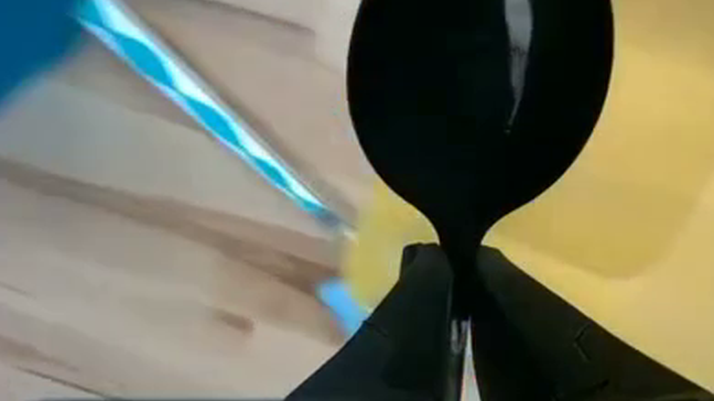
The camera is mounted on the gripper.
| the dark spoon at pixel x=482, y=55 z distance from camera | 91 mm. |
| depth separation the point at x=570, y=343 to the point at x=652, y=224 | 159 mm. |
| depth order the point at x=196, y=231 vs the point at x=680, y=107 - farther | The point at x=196, y=231. |
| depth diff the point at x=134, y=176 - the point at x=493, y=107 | 181 mm. |
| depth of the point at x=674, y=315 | 243 mm. |
